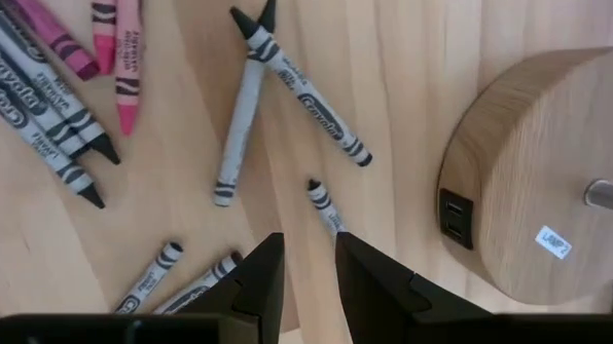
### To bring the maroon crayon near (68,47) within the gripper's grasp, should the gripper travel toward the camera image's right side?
No.

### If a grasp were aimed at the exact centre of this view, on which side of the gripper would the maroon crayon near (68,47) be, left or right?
Left.

